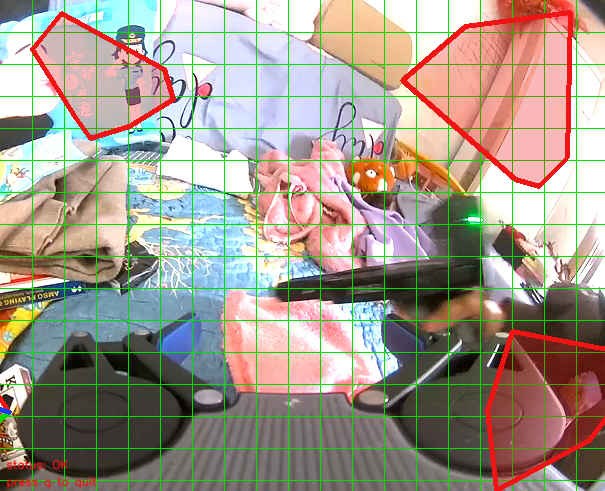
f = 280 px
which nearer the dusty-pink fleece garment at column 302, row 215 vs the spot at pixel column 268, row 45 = The dusty-pink fleece garment at column 302, row 215
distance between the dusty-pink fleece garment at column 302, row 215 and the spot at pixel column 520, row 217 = 95 centimeters
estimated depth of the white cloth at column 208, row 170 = 54 centimeters
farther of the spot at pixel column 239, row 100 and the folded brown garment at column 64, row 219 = The spot at pixel column 239, row 100
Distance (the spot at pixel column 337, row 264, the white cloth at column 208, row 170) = 32 centimeters
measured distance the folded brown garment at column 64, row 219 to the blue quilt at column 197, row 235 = 20 centimeters
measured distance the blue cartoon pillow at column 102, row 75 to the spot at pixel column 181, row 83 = 25 centimeters
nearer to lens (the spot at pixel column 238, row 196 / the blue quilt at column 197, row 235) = The blue quilt at column 197, row 235
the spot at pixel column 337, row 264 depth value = 46 centimeters
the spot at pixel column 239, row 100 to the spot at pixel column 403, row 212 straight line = 58 centimeters
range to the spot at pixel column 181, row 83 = 62 centimeters
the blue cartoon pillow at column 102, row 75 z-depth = 40 centimeters
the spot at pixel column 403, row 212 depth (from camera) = 80 centimeters
